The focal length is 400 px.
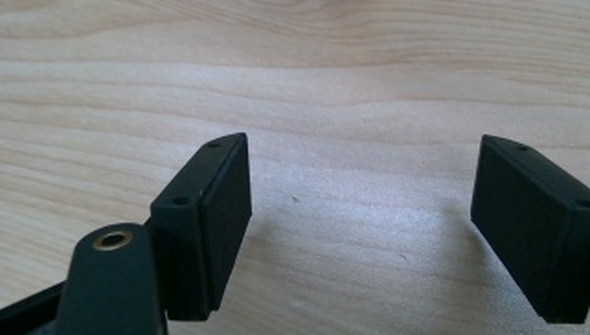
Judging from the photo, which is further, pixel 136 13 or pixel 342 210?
pixel 136 13

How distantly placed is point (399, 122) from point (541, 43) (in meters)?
0.06

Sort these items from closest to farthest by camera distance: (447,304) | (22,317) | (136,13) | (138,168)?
(22,317)
(447,304)
(138,168)
(136,13)

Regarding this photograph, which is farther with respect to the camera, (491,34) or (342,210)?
(491,34)

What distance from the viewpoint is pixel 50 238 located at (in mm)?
118

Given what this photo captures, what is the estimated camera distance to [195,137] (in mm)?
129

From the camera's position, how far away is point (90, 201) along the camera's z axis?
122 mm

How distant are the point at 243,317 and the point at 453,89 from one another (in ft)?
0.31

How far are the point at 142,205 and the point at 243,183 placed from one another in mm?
43

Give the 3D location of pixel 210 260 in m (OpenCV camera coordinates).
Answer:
(-0.014, 0.016, 0.071)

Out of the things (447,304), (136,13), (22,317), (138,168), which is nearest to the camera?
(22,317)

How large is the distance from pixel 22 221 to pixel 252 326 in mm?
74

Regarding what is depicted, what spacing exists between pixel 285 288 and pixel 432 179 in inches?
2.03

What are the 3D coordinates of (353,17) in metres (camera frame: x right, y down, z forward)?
(0.022, -0.057, 0.147)

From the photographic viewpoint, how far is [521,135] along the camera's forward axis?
11.8 cm

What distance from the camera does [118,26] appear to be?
0.513 feet

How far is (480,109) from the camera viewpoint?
12.4cm

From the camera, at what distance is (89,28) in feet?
0.52

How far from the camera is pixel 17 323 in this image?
0.07m

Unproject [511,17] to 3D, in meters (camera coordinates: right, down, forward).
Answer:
(0.082, -0.056, 0.141)

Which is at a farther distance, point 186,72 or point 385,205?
point 186,72

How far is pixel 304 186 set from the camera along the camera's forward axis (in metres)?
0.12

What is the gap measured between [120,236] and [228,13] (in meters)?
0.11
